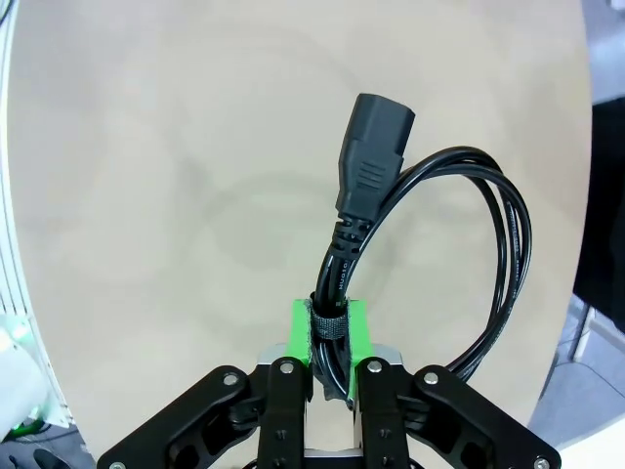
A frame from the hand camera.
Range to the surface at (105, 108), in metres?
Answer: That's 0.249 m.
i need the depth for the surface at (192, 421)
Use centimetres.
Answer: The surface at (192, 421) sits about 8.2 cm away.
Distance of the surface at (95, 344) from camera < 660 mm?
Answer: Yep.
